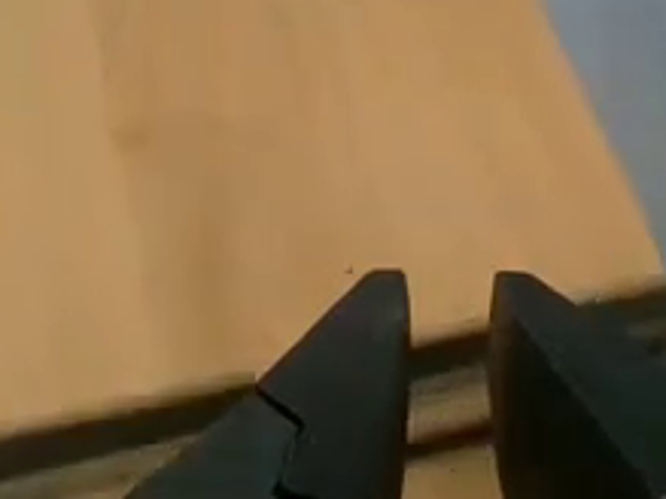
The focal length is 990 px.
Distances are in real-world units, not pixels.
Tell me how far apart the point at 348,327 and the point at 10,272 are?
189mm

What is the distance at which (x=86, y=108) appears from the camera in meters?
0.283

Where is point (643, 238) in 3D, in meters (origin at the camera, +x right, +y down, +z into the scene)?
(0.094, -0.004, 0.297)

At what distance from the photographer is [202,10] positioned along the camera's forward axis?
305 millimetres

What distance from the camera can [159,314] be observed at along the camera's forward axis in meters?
0.261

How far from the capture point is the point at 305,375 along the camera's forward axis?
3.12 inches

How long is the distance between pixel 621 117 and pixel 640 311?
1412mm

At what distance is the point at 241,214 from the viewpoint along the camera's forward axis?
0.911 ft

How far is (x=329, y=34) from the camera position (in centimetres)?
31.1

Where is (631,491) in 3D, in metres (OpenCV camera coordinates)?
(0.020, 0.016, 0.066)

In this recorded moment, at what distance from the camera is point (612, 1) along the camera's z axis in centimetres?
169.3

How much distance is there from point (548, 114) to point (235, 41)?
0.336ft

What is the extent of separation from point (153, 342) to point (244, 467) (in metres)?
0.196

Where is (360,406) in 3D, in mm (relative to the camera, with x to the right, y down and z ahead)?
(2, 11, 74)

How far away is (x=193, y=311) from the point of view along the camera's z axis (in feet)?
0.862

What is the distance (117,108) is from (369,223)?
0.263 feet

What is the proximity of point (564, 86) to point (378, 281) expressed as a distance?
9.25 inches

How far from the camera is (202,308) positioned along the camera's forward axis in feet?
0.865

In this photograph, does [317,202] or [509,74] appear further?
[509,74]
